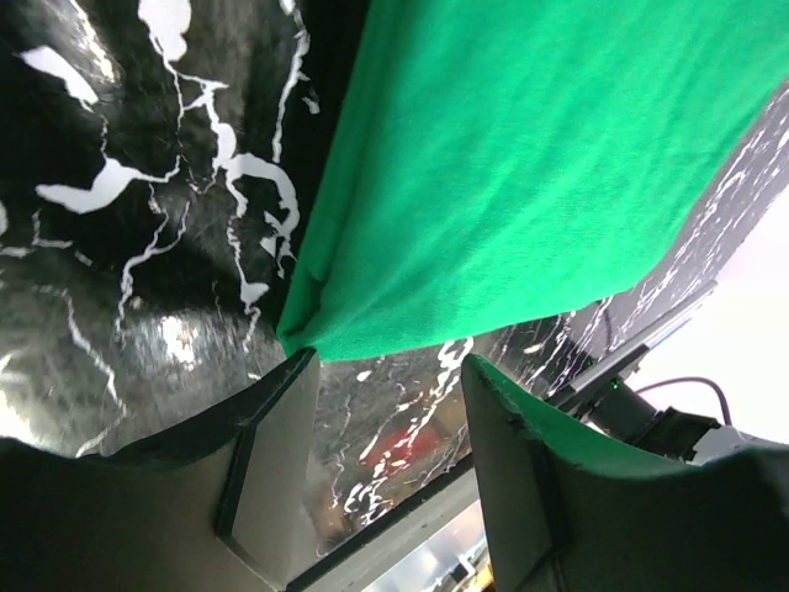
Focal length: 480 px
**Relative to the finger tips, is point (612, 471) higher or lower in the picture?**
lower

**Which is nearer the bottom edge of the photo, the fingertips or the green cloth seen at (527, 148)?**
the fingertips

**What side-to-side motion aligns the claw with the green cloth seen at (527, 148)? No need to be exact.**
35 millimeters to the right

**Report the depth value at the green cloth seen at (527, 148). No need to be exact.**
121 millimeters

